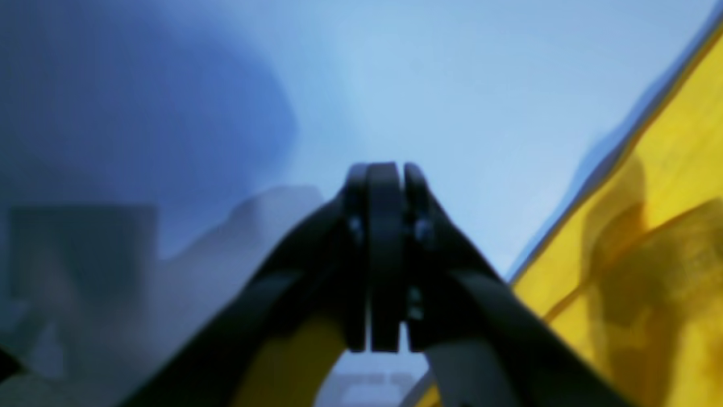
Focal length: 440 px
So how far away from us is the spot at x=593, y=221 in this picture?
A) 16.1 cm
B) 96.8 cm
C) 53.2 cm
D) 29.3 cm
A)

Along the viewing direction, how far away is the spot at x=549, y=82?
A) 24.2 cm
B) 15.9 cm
B)

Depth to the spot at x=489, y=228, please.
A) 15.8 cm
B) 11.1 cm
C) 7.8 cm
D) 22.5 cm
A)

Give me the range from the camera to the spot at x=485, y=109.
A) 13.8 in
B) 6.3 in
B)

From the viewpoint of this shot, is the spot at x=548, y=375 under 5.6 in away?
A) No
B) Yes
B)

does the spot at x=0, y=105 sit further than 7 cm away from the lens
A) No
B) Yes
B)

